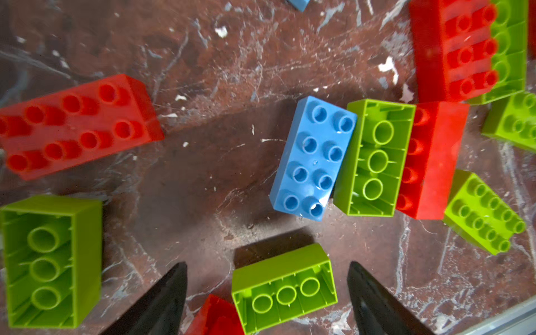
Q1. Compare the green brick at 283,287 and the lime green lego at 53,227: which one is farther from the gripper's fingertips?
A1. the lime green lego

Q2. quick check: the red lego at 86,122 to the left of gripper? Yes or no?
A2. yes

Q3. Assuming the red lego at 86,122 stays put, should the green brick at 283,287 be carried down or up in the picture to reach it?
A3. up

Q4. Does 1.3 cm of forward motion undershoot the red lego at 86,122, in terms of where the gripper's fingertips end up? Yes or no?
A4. yes

